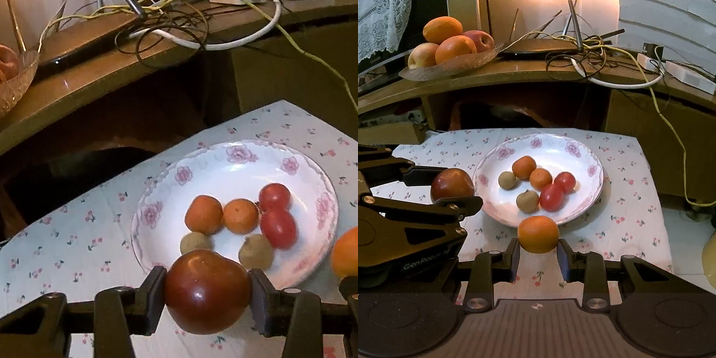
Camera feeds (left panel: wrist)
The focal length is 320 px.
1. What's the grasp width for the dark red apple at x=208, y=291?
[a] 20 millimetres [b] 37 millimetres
b
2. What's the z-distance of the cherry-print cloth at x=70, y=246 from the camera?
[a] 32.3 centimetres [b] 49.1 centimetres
a
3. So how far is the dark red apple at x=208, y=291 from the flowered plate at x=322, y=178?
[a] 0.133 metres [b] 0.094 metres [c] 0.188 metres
c
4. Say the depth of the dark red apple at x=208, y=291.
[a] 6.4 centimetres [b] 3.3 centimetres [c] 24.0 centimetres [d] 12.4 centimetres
d
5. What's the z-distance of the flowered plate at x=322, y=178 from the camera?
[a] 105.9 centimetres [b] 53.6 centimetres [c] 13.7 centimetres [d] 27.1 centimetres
d
